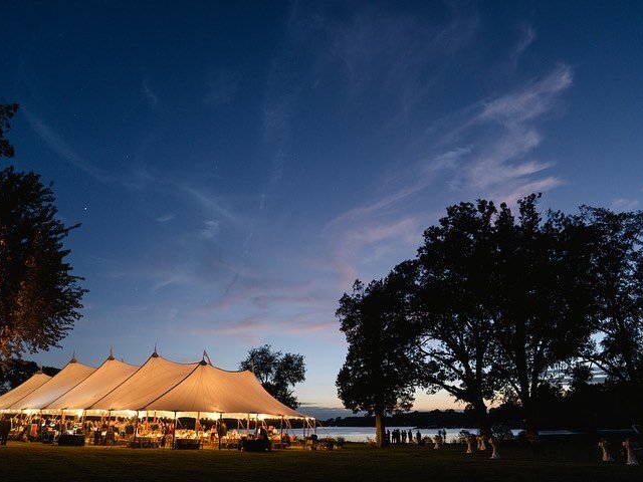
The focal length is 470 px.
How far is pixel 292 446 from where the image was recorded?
32728 mm

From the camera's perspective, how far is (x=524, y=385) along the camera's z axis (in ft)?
88.8

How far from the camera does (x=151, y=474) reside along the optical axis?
1200 centimetres

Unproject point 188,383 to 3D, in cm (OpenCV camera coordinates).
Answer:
(-716, 765, 2538)

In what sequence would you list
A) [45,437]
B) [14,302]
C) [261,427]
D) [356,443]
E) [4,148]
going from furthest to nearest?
[356,443], [261,427], [45,437], [14,302], [4,148]

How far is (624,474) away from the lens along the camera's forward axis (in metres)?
14.4

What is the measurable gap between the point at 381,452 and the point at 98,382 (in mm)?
18254

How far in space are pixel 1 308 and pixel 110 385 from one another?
8.94 metres

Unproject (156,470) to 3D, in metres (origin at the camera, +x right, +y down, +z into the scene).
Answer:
(-4.60, 6.40, 13.14)

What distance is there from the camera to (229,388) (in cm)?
2670

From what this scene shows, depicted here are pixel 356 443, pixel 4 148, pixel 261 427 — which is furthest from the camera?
pixel 356 443

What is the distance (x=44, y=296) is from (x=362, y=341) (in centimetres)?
2061

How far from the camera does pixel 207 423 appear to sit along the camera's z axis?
61692mm

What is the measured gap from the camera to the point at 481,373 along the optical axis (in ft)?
96.4

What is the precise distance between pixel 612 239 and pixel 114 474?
26.1 m

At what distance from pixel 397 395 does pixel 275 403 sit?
1244cm

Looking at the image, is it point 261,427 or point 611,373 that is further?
point 261,427

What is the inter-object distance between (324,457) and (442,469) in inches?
301

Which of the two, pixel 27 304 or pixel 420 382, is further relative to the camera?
pixel 420 382

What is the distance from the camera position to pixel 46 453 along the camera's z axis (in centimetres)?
1899

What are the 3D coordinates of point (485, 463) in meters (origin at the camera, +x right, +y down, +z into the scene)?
(6.53, 8.84, 18.67)

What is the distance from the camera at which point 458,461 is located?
1988 centimetres

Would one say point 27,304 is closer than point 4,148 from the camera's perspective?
No
